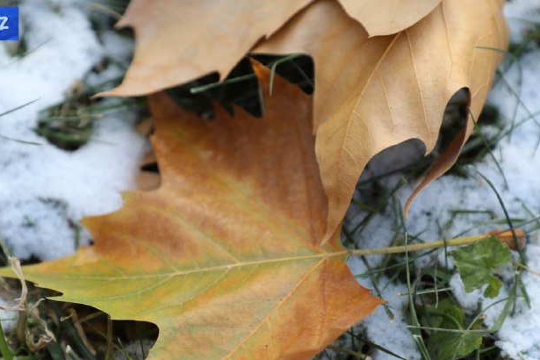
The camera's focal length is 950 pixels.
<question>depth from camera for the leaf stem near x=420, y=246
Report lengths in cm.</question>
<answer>36.9 cm</answer>
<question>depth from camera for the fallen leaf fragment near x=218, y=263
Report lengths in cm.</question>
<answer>36.1 cm</answer>
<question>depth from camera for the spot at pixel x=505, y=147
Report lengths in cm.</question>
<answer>39.2 cm</answer>
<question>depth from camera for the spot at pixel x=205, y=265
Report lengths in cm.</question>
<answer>36.1 cm</answer>
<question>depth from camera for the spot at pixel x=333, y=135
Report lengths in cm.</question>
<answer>34.6 cm</answer>
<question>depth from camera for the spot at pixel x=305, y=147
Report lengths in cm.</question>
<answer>37.2 cm</answer>
